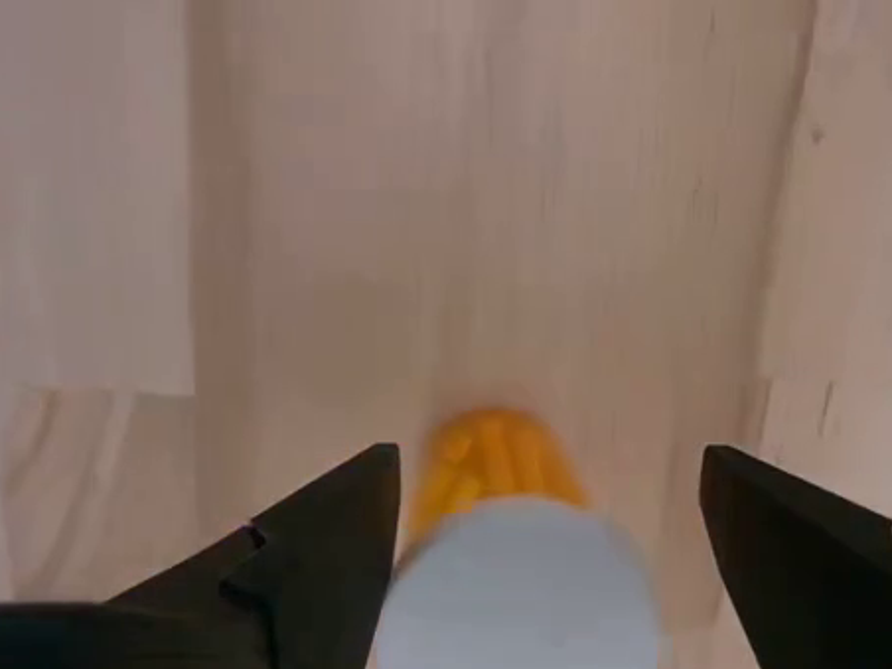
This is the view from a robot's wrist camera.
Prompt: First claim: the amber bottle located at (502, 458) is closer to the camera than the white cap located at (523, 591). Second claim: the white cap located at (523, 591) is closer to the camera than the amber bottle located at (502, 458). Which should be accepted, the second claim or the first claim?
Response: the second claim

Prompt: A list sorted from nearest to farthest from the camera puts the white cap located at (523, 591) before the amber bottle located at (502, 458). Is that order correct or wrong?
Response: correct

